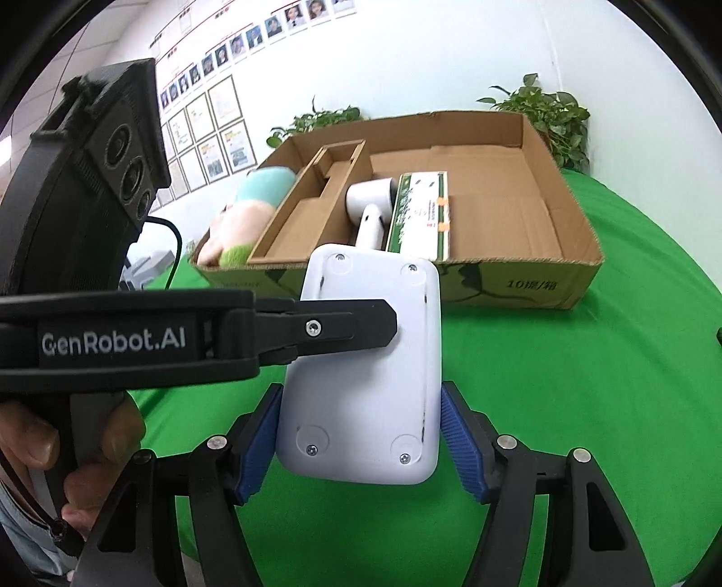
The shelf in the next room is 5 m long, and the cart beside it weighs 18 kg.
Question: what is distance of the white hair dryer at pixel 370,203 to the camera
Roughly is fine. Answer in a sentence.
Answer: The range from the camera to the white hair dryer at pixel 370,203 is 12in.

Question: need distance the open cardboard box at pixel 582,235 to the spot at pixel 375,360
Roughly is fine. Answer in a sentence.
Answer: The spot at pixel 375,360 lies at a distance from the open cardboard box at pixel 582,235 of about 9in.

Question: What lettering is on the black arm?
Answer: GenRobot.AI in white

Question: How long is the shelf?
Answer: 5 m

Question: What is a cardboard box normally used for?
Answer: It is used to store or carry things.

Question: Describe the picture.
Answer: A black hand-held gripper holds a white rounded rectangular object in front of an open cardboard box on a green-covered table, with plants and framed papers behind.

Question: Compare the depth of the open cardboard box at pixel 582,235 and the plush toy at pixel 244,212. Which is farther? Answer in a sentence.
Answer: Between the open cardboard box at pixel 582,235 and the plush toy at pixel 244,212, the one lying at greater depth is the plush toy.

